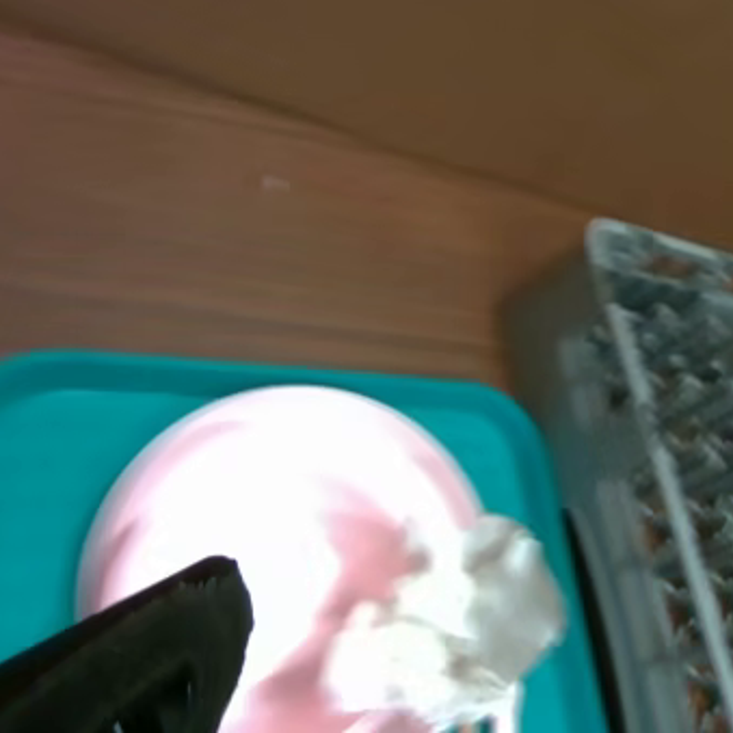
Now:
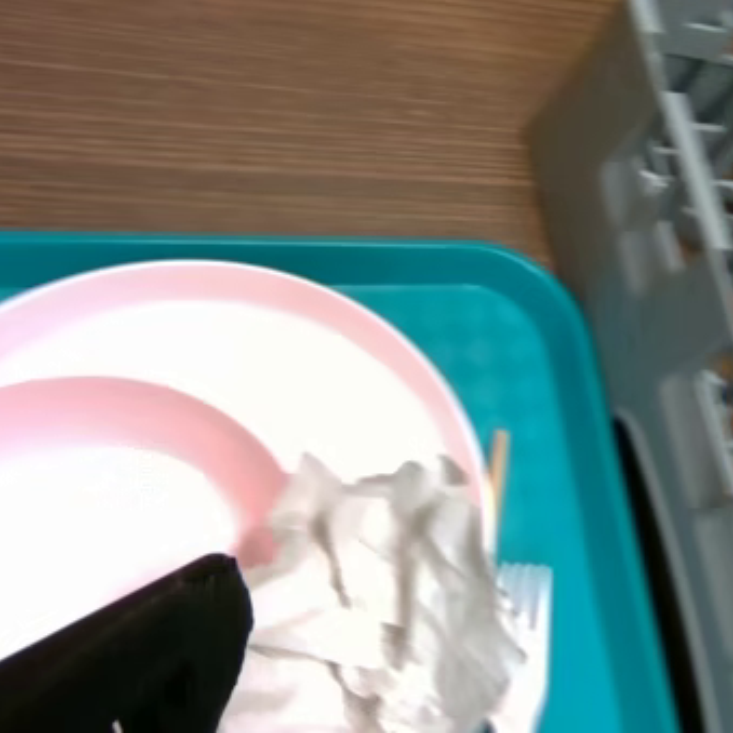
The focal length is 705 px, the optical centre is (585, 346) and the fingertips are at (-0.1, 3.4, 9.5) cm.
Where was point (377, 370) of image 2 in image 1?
[424, 468]
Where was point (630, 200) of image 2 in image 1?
[579, 364]
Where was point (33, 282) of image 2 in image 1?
[219, 393]
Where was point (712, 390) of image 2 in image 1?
[629, 491]
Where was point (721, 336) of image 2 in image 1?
[640, 457]
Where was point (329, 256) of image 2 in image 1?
[389, 387]
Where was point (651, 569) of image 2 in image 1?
[587, 610]
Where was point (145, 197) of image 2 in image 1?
[259, 338]
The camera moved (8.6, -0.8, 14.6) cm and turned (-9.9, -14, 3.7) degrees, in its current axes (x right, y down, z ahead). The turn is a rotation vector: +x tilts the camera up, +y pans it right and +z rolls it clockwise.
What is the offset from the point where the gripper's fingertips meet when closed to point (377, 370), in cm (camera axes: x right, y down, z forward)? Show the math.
In image 1: (424, 468)
Lens distortion: small
With the camera's turn undone = (424, 468) rotated by (9.9, 14, -3.7) degrees = (604, 347)
Shift in x = 604 - 377 = 227 px
Pixels from centre = 604 - 585 = 19 px
Depth = (focal length * move right - pixels from centre * move ahead) / shift = (705 * 8.6 - 19 * 14.6) / 227 = (6063 - 277.4) / 227 = 5785.6 / 227 = 25.5 cm
Right of the camera = (x - centre x) * depth / focal length = (377 - 585) * 25.5 / 705 = -7.5 cm
Down from the camera = (y - centre y) * depth / focal length = (370 - 346) * 25.5 / 705 = 0.9 cm
From the fingertips = (right, down, depth) - fingertips = (-7.5, 0.9, 25.5) - (-0.1, 3.4, 9.5) = (-7.4, -2.5, 16.0) cm
If I closed now, would that point be between the fingertips? no
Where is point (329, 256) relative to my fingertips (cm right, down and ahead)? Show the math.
In image 1: (389, 387)
Lens distortion: small
With the camera's turn undone = (389, 387) rotated by (9.9, 14, -3.7) degrees = (565, 272)
Shift in x = 565 - 329 = 236 px
Pixels from centre = 565 - 585 = -20 px
Depth = (focal length * move right - pixels from centre * move ahead) / shift = (705 * 8.6 - (-20) * 14.6) / 236 = (6063 - (-292)) / 236 = 6355 / 236 = 26.9 cm
Right of the camera = (x - centre x) * depth / focal length = (329 - 585) * 26.9 / 705 = -9.8 cm
Down from the camera = (y - centre y) * depth / focal length = (256 - 346) * 26.9 / 705 = -3.4 cm
From the fingertips = (right, down, depth) - fingertips = (-9.8, -3.4, 26.9) - (-0.1, 3.4, 9.5) = (-9.7, -6.8, 17.4) cm
If I closed now, would that point be between the fingertips? no
